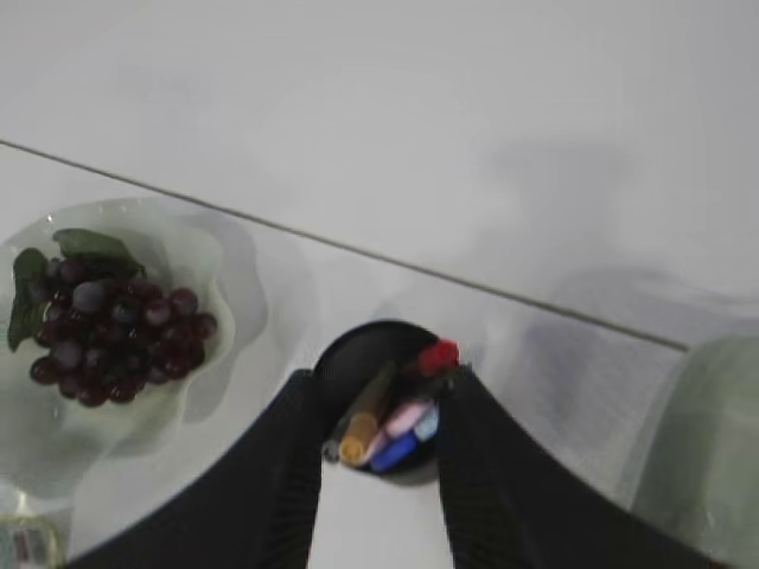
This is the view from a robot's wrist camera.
How far in front of the end effector tip, along its axis, is the pen holder located at x=354, y=353? Answer in meters. 0.17
How far away is the grapes located at x=113, y=338 from the hand's fingertips? Answer in meters. 0.30
L/R offset to the pen holder located at x=354, y=353 from the tips? Answer in meters. Positive means left. +0.01
